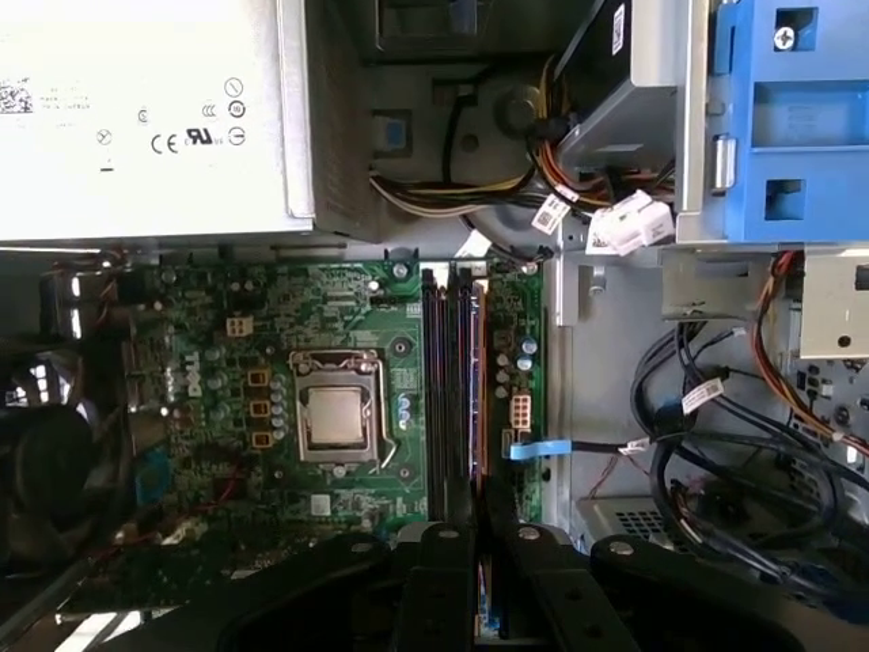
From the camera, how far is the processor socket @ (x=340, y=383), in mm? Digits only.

307

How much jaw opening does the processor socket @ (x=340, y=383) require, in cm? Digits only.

5.1

